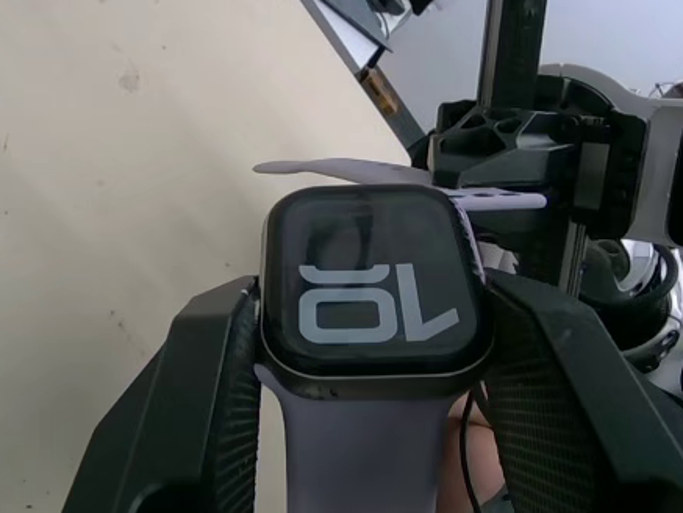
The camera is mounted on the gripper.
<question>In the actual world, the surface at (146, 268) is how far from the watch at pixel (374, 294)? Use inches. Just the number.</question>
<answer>5.3</answer>
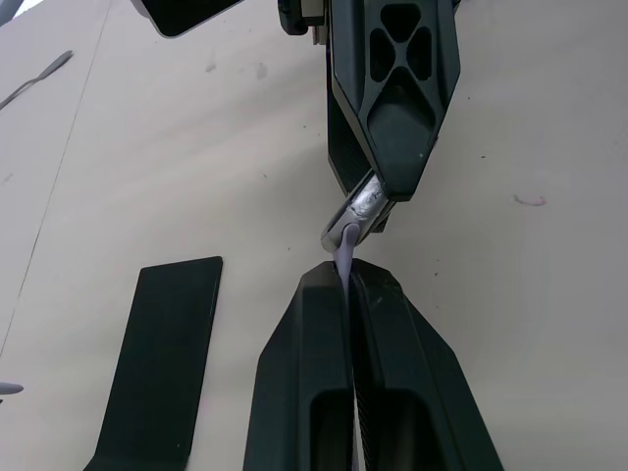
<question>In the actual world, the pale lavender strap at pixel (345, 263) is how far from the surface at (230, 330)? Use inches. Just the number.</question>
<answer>4.6</answer>
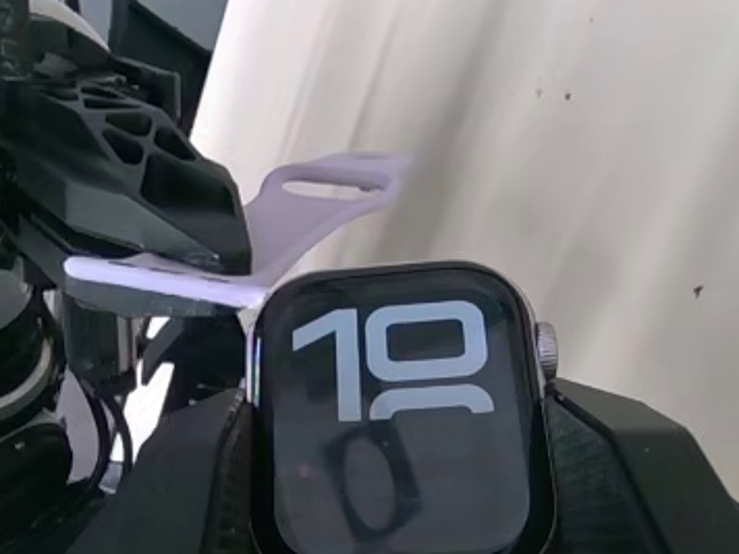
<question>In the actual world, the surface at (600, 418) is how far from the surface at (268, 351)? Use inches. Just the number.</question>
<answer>1.6</answer>
